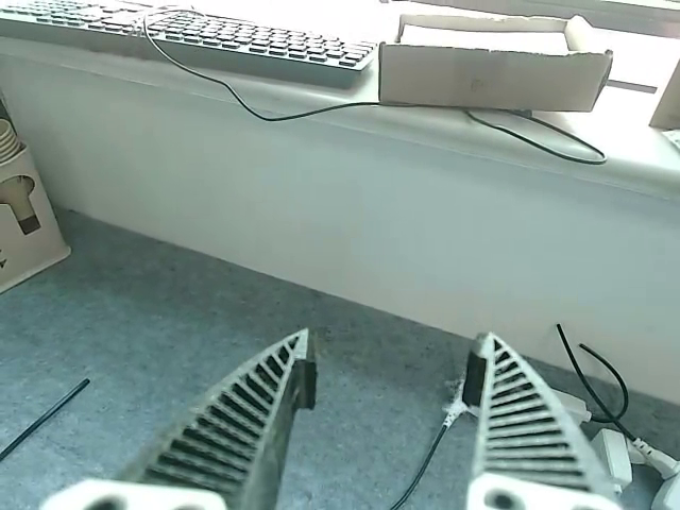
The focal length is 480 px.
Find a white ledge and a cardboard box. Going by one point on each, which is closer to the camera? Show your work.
White ledge: at (320, 213), depth ≈ 54.5 cm
Cardboard box: at (494, 74), depth ≈ 39.0 cm
Compare the depths: 39.0 < 54.5
Closer to the camera: cardboard box
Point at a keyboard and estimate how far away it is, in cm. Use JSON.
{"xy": [214, 36], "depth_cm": 46.9}
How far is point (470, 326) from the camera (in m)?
0.555
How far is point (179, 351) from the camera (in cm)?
53.5
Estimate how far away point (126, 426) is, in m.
0.460
